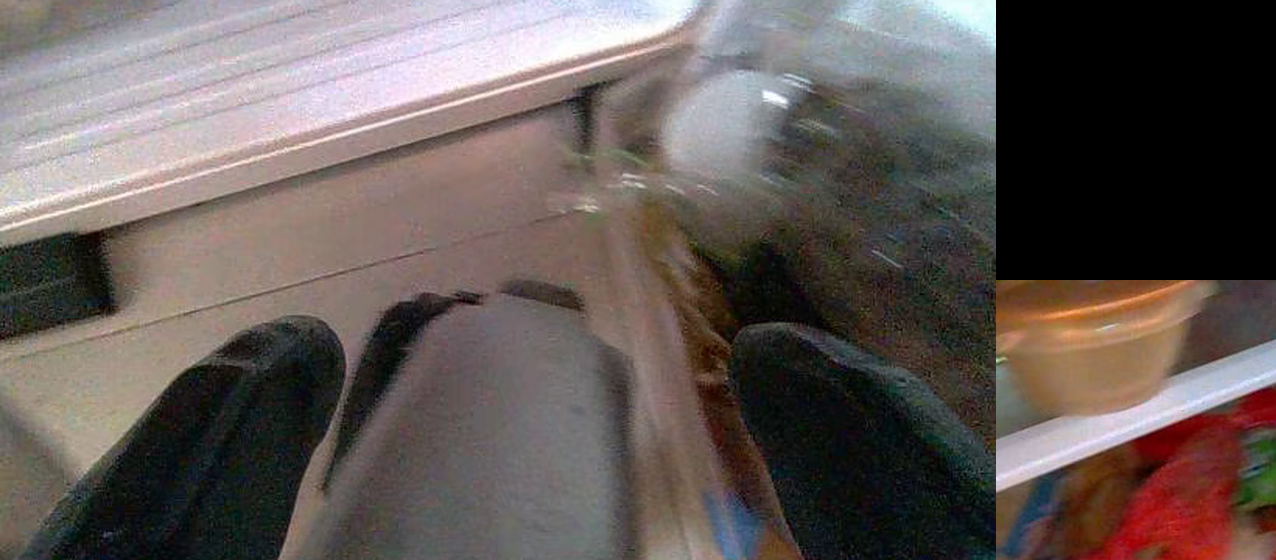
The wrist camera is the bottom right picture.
Of the point at (1110, 540) and the orange-lidded tub located at (1087, 328), the more distant from the viewpoint is the point at (1110, 540).
In camera coordinates, the point at (1108, 438) has a depth of 284 millimetres.
Seen from the camera, the point at (1259, 348) lies at a depth of 353 millimetres.
The point at (1219, 457) appears at a camera distance of 406 millimetres.
The range from the camera to the point at (1236, 507) is 404 millimetres.
The distance of the orange-lidded tub located at (1087, 328) from the point at (1219, 457) is about 189 millimetres.
The actual distance between the point at (1146, 534) and the point at (1236, 507) is close to 74 millimetres.
Looking through the camera, the point at (1146, 534) is about 388 millimetres away.
